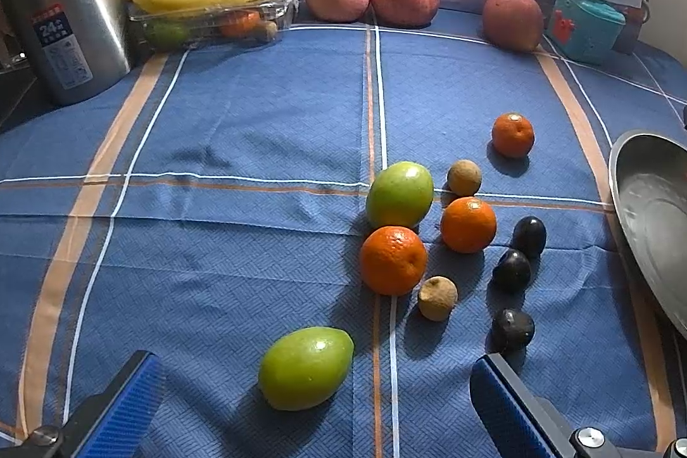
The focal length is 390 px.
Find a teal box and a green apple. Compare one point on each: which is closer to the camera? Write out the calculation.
Teal box: at (586, 26), depth ≈ 33.1 cm
Green apple: at (305, 366), depth ≈ 17.9 cm
Depths: 17.9 < 33.1
Closer to the camera: green apple
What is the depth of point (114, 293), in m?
0.235
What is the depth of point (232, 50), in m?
0.371
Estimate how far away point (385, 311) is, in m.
0.226
